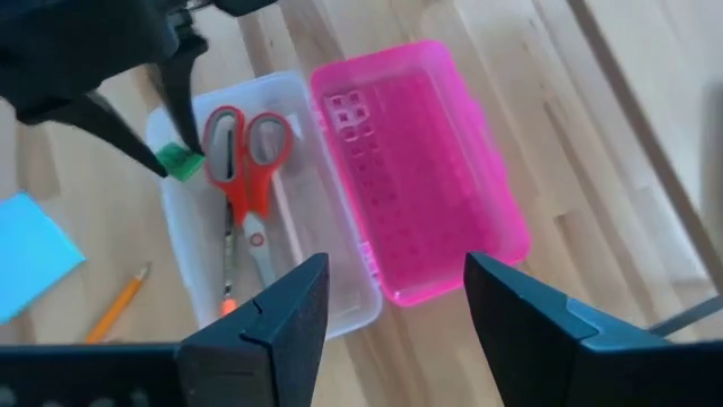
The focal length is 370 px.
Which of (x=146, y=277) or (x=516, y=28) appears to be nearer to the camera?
(x=146, y=277)

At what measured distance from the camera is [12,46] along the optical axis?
0.139 metres

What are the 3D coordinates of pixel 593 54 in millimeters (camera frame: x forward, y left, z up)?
(400, -250, 165)

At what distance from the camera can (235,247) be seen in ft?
1.031

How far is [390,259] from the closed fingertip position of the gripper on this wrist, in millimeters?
216

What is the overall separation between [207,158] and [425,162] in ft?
0.633

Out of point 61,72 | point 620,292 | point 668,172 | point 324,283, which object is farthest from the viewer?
point 668,172

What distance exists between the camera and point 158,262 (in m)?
0.304

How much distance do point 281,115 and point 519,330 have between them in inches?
11.19

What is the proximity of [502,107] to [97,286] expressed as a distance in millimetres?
400

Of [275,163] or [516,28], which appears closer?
[275,163]

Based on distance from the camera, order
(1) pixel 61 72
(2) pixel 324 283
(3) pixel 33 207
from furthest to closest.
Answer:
(3) pixel 33 207, (1) pixel 61 72, (2) pixel 324 283

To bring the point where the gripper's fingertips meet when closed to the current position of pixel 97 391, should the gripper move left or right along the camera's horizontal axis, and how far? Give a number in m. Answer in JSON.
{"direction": "left", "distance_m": 0.037}

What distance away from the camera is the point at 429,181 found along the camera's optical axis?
342 millimetres

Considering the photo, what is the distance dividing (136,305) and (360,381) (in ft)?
0.634

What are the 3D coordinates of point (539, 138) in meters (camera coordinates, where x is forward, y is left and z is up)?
(0.370, -0.175, 0.068)

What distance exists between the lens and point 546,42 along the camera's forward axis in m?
0.396

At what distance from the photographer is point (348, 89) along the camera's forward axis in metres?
0.350

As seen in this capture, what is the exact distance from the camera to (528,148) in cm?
36.6

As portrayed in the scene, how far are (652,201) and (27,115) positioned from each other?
485 mm

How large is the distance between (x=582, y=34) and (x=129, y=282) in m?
0.514

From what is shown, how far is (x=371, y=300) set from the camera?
293 mm

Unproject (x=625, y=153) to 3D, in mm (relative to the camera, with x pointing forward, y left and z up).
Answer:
(377, -268, 54)

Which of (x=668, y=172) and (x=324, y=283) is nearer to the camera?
(x=324, y=283)

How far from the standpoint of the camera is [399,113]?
35.2 cm

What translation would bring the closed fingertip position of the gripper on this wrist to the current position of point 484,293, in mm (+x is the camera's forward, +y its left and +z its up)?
(-16, -19, -4)

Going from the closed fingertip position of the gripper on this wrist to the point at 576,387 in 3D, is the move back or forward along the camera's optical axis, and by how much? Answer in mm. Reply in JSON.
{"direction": "back", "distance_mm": 50}
